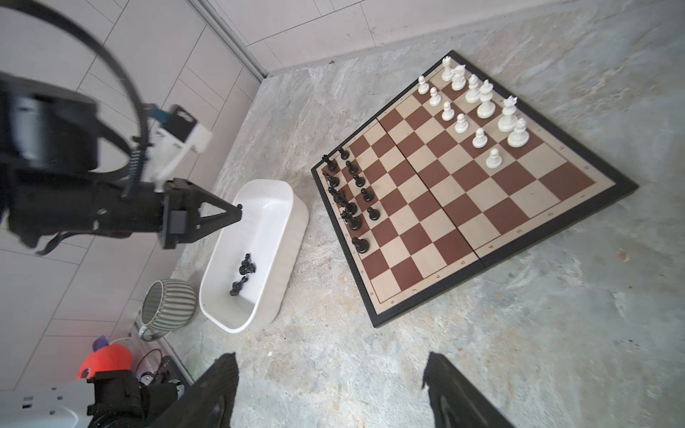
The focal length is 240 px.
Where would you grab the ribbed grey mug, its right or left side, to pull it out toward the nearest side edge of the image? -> left
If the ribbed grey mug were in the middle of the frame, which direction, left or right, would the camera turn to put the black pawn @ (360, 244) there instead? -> right
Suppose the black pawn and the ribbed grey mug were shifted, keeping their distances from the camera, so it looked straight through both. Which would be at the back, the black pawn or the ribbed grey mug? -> the ribbed grey mug
